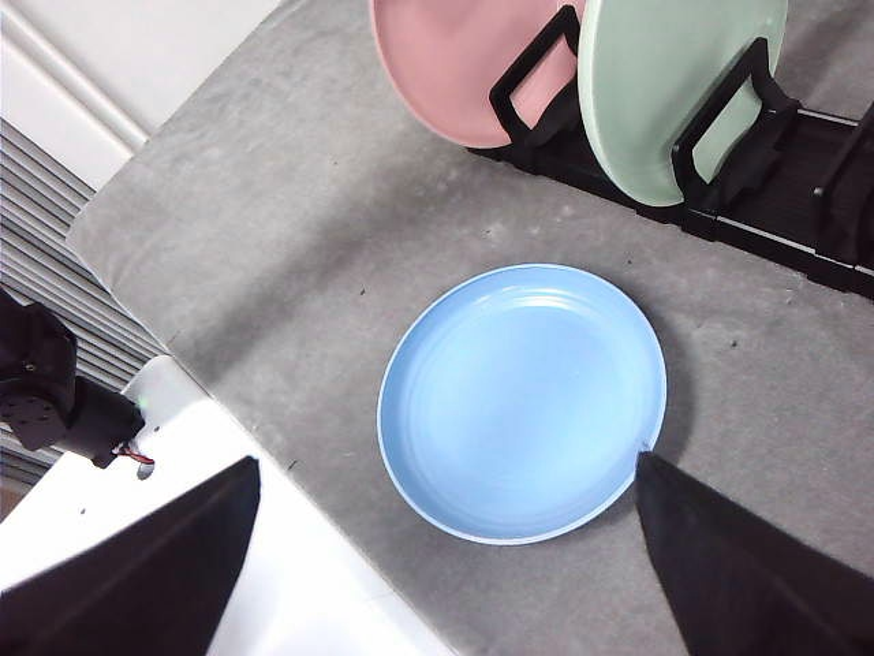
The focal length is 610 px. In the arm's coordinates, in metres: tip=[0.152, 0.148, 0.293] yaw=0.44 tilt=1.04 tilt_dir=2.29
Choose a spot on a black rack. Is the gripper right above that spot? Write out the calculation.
Black rack: pixel (787, 198)
Spot straight below the gripper: (662, 652)
Error right in the image: about 0.133 m
Error up in the image: about 0.266 m
Image right, in the arm's axes = (cos(yaw), sin(yaw)) = (cos(0.44), sin(0.44)) = (0.905, 0.426)
Image up, in the arm's axes = (-sin(yaw), cos(yaw)) = (-0.426, 0.905)
Move = error right * image right + error up * image up = 0.133 * (0.905, 0.426) + 0.266 * (-0.426, 0.905) = (0.007, 0.297) m
New position = tip + move = (0.152, 0.148) + (0.007, 0.297) = (0.159, 0.445) m
Distance to move = sqrt(0.007^2 + 0.297^2) = 0.297 m
Lined up (within 0.02 m)? 0.297 >= 0.02, so no
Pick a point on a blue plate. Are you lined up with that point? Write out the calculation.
Blue plate: pixel (523, 395)
Spot straight below the gripper: (662, 652)
Error right in the image: about -0.062 m
Error up in the image: about 0.157 m
Image right, in the arm's axes = (cos(yaw), sin(yaw)) = (cos(0.44), sin(0.44)) = (0.905, 0.426)
Image up, in the arm's axes = (-sin(yaw), cos(yaw)) = (-0.426, 0.905)
Move = error right * image right + error up * image up = -0.062 * (0.905, 0.426) + 0.157 * (-0.426, 0.905) = (-0.123, 0.116) m
New position = tip + move = (0.152, 0.148) + (-0.123, 0.116) = (0.029, 0.264) m
Distance to move = sqrt((-0.123)^2 + 0.116^2) = 0.169 m
Lined up (within 0.02 m)? 0.169 >= 0.02, so no
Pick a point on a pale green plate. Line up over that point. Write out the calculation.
Pale green plate: pixel (653, 55)
Spot straight below the gripper: (662, 652)
Error right in the image: about 0.070 m
Error up in the image: about 0.313 m
Image right, in the arm's axes = (cos(yaw), sin(yaw)) = (cos(0.44), sin(0.44)) = (0.905, 0.426)
Image up, in the arm's axes = (-sin(yaw), cos(yaw)) = (-0.426, 0.905)
Move = error right * image right + error up * image up = 0.070 * (0.905, 0.426) + 0.313 * (-0.426, 0.905) = (-0.070, 0.313) m
New position = tip + move = (0.152, 0.148) + (-0.070, 0.313) = (0.082, 0.461) m
Distance to move = sqrt((-0.070)^2 + 0.313^2) = 0.321 m
Lined up already (within 0.02 m)? 0.321 >= 0.02, so no
